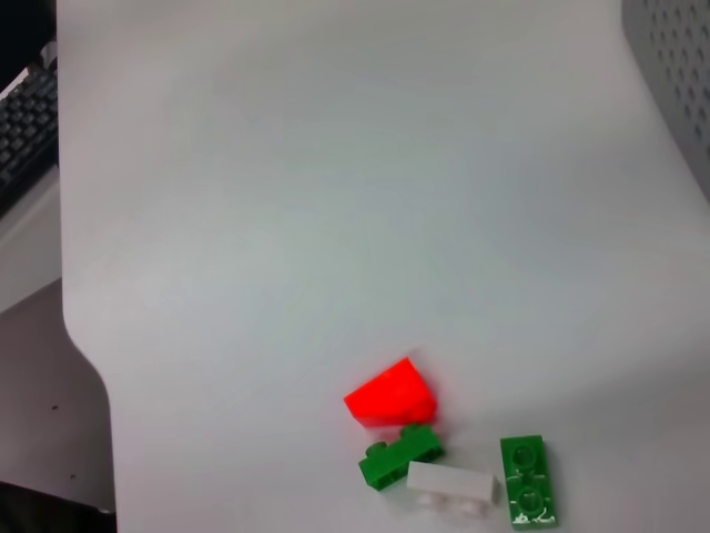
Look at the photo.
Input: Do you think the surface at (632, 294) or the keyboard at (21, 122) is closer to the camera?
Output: The surface at (632, 294).
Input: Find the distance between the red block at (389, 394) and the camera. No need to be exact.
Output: ~0.27 metres.
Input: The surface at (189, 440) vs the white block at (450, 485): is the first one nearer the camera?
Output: Nope.
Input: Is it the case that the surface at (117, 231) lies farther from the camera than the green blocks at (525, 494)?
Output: Yep.
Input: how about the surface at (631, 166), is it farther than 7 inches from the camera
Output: Yep.
